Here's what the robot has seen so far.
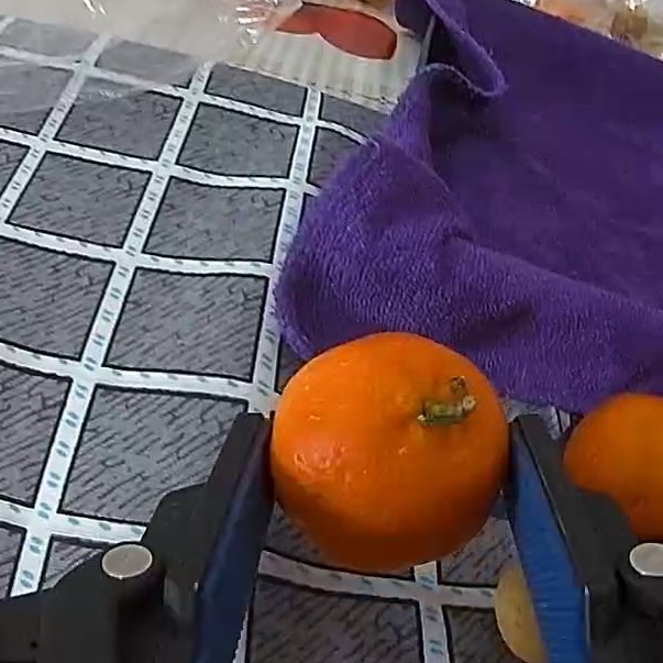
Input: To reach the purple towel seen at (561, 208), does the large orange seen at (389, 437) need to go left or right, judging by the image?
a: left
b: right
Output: b
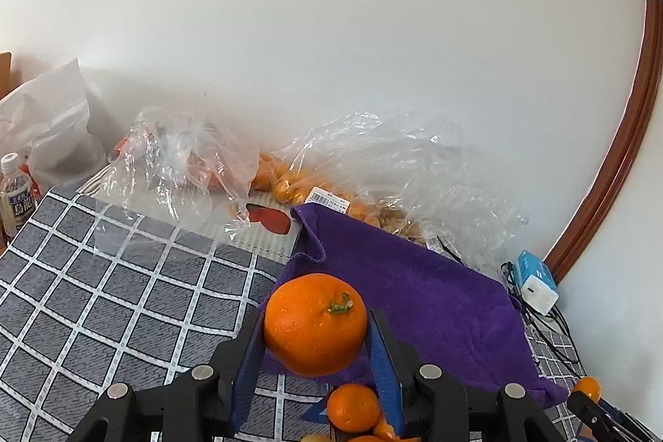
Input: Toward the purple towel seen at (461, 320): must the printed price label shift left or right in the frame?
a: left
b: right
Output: b
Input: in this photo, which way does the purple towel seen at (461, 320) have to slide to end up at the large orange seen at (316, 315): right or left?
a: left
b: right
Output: a
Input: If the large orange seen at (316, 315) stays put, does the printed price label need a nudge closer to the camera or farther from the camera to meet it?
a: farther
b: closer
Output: b
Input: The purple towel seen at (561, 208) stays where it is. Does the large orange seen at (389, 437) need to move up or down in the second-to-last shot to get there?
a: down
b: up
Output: b
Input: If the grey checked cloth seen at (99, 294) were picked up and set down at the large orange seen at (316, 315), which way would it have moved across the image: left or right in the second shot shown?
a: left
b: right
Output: b
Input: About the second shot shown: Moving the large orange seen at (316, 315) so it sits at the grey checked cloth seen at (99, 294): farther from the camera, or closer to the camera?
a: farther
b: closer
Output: a
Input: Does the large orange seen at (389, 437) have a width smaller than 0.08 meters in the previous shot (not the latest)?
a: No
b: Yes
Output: b
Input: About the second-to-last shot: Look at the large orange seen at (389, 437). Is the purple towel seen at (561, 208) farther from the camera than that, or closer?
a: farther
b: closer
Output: a
